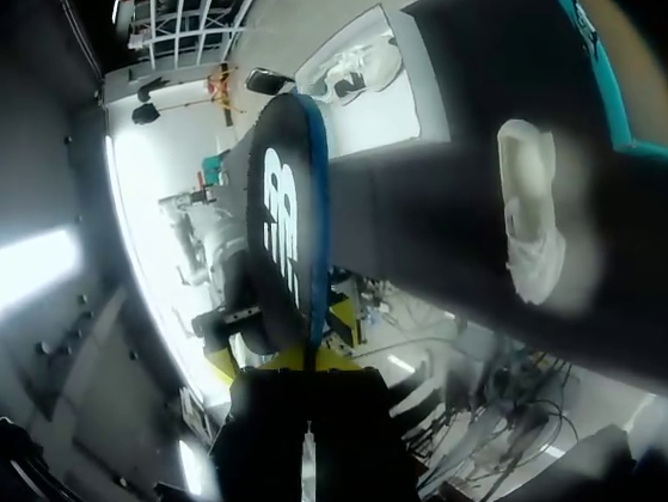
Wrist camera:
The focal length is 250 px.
Operator: What's the camera's distance to the point at column 231, row 84? Measure in inches. Digits only.
Robot: 144.9
Operator: Now determine: the point at column 195, row 401 or the point at column 501, row 274, which is farther from the camera?
Robot: point at column 195, row 401
Operator: Compute the depth of the point at column 447, row 108 in camera coordinates. Measure in inches. Digits only.
Robot: 15.3
Operator: What's the depth to the point at column 201, row 126? Measure in inches. Digits only.
Robot: 147.0
Operator: I'm trying to figure out if the point at column 508, row 357 or the point at column 337, row 161 is closer to the camera. Which?
Robot: point at column 337, row 161
